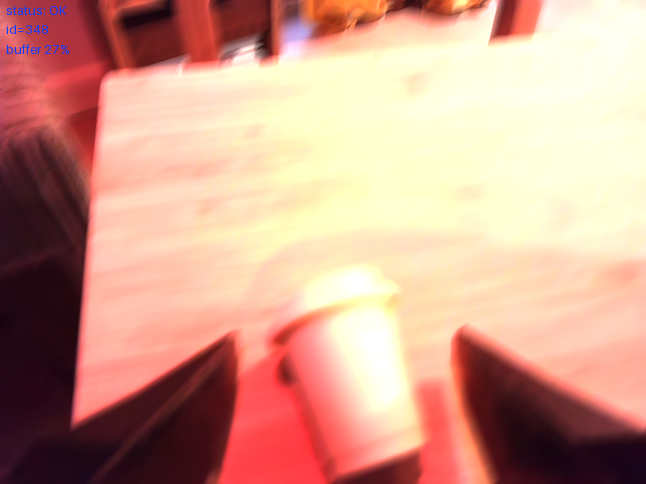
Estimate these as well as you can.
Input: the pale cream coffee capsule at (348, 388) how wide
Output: 1.1 inches
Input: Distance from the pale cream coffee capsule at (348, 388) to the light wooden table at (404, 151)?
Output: 4.8 inches
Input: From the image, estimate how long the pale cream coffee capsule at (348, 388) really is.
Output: 1.7 inches
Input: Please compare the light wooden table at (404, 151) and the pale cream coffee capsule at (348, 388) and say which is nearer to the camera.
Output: the pale cream coffee capsule
